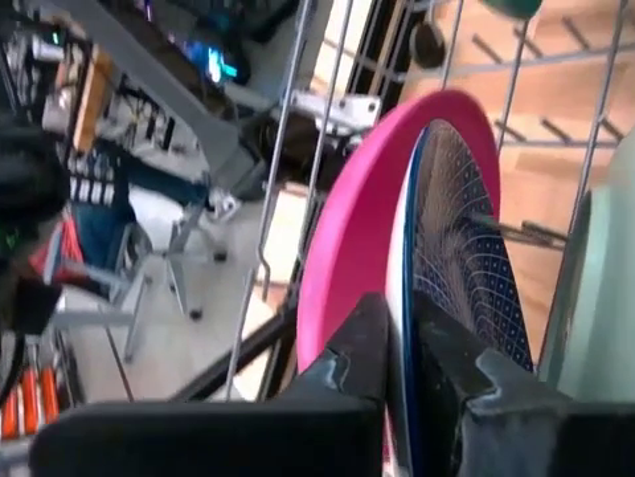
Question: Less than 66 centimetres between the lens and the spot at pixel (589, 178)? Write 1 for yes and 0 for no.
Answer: 1

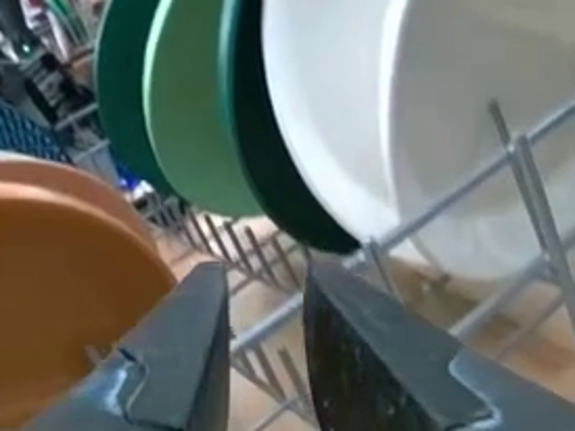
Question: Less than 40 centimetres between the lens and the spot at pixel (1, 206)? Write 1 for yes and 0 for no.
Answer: 1

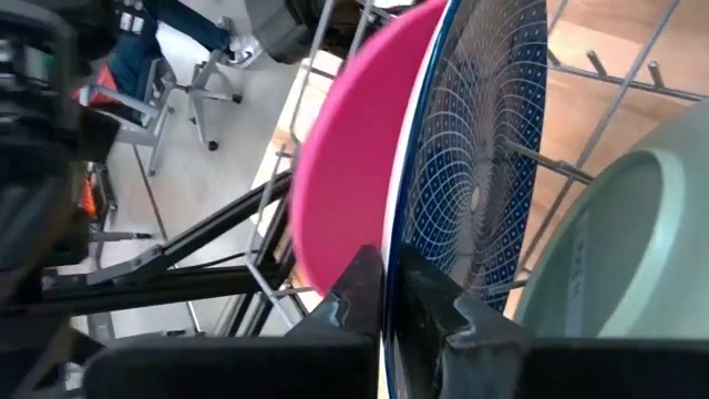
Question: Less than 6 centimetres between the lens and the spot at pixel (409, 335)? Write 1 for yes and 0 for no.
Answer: 0

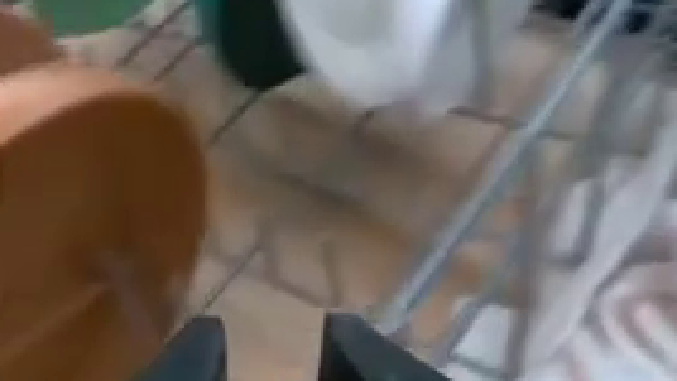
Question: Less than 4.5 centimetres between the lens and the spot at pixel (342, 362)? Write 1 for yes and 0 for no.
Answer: 0

